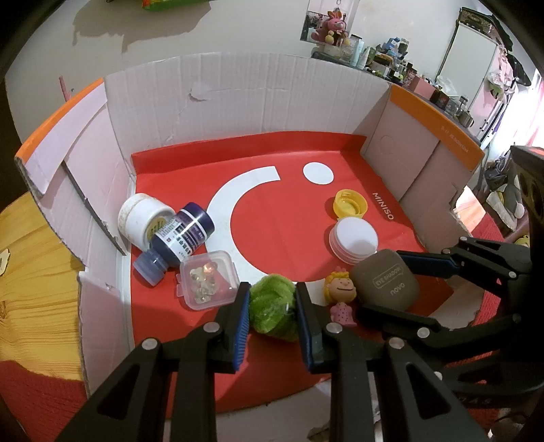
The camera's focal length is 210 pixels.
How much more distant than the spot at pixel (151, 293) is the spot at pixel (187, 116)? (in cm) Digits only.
2.7
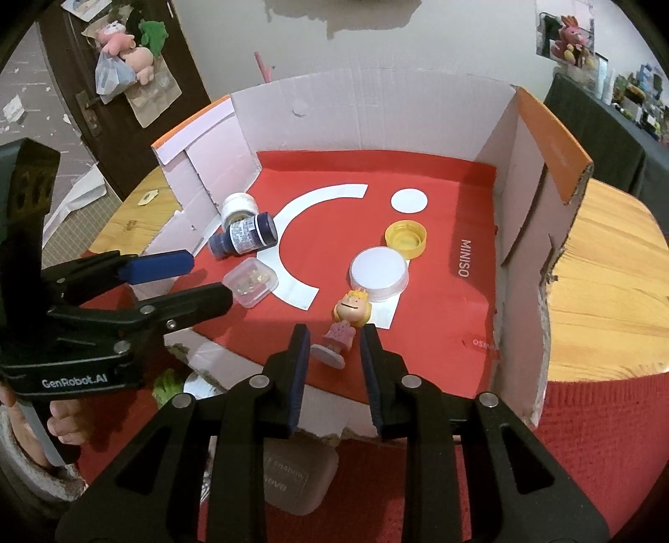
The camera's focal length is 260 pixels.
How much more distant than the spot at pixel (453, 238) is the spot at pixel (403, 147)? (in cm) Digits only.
2.8
